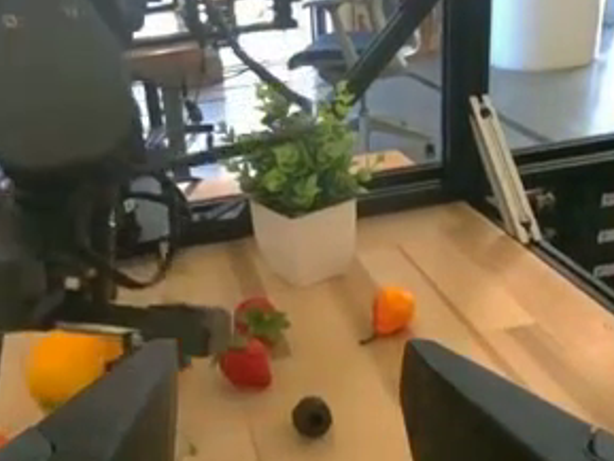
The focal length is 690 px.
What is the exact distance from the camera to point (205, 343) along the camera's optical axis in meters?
0.31

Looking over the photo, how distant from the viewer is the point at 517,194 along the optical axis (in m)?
0.65

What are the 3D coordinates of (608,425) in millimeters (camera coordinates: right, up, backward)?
(170, -111, -404)

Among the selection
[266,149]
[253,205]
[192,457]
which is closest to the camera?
[192,457]

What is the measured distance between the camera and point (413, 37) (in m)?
0.67

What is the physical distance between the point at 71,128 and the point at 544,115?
11.745ft

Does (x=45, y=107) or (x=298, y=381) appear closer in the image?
(x=45, y=107)

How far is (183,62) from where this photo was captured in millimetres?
1959

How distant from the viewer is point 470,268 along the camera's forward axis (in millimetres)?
589

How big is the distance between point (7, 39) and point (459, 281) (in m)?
0.41

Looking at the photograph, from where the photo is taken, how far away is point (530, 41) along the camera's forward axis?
4.16 meters

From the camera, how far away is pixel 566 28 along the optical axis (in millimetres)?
4140

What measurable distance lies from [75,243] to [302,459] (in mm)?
188

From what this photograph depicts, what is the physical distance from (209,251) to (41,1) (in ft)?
1.35

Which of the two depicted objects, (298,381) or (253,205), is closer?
(298,381)

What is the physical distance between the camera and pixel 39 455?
6.3 centimetres

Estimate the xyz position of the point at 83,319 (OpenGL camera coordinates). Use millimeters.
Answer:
(-108, -43, -322)

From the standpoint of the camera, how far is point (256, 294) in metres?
0.57

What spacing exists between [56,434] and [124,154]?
0.21 metres

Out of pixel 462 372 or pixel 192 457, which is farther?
pixel 192 457

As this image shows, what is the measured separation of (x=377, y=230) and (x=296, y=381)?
249 mm

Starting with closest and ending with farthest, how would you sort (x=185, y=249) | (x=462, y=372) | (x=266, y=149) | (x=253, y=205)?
1. (x=462, y=372)
2. (x=266, y=149)
3. (x=253, y=205)
4. (x=185, y=249)

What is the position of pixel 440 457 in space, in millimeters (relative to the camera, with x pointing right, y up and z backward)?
(17, -30, -92)
